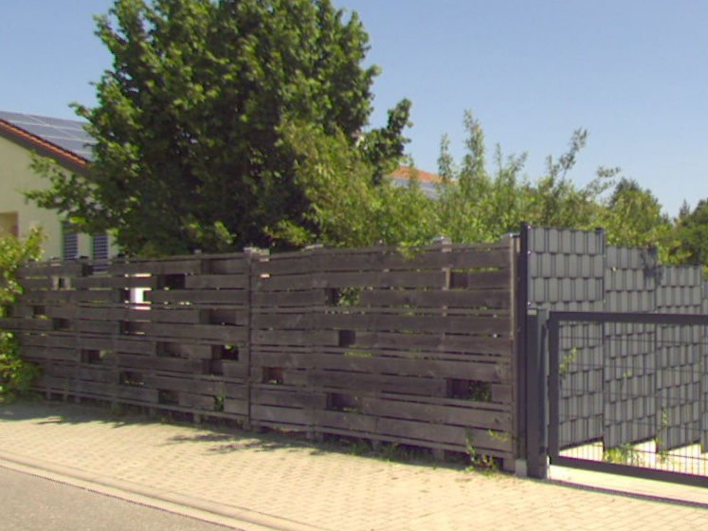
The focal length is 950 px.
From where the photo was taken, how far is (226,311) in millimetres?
10400

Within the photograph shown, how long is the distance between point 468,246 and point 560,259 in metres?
1.38

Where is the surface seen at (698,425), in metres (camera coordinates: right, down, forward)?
(3.62, 1.64, 9.50)

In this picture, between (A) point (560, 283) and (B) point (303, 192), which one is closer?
(A) point (560, 283)

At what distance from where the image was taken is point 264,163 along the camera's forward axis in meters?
12.4

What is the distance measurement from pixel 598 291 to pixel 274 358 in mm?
3384

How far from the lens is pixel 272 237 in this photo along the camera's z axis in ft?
35.0

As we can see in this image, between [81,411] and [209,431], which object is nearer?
[209,431]

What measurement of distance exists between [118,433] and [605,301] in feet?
18.5

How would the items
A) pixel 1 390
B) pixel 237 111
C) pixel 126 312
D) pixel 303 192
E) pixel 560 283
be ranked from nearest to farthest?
pixel 560 283 < pixel 303 192 < pixel 237 111 < pixel 126 312 < pixel 1 390

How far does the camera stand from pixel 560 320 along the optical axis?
7.20 metres

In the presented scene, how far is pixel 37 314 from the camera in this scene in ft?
46.3

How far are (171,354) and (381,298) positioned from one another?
3.78 m

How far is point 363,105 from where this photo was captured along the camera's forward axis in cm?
1087

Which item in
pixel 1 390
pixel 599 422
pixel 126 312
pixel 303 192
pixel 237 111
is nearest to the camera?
pixel 599 422

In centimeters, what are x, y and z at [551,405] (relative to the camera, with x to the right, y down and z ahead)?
(156, 108, 733)

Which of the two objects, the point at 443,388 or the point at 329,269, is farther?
the point at 329,269

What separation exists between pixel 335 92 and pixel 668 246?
4.13 m

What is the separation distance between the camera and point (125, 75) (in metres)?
12.0

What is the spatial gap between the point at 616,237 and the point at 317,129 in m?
3.31

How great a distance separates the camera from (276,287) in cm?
984

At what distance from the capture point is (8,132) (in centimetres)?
2395

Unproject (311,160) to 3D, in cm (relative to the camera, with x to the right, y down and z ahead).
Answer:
(-38, -95, 908)
